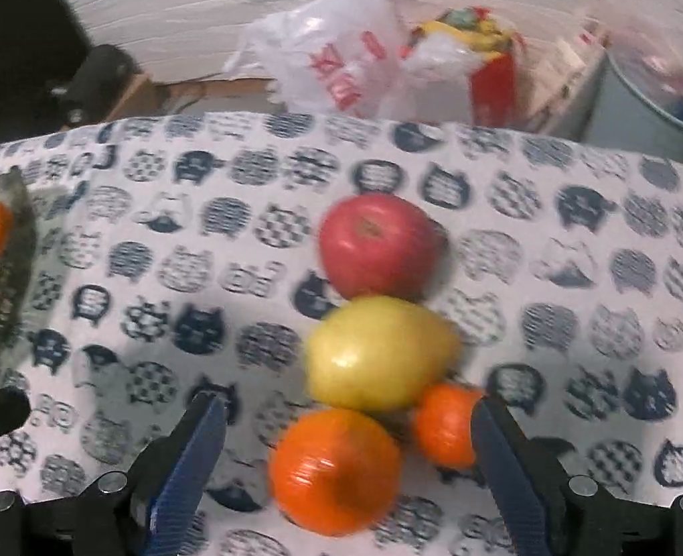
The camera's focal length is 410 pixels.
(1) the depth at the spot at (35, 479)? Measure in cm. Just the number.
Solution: 21.5
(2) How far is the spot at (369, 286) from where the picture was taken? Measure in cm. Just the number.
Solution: 22.5
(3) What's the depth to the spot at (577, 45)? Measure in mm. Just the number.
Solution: 530
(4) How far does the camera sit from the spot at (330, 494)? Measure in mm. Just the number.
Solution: 170
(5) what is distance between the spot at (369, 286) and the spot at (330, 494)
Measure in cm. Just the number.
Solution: 11.1
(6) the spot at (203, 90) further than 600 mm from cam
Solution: Yes.
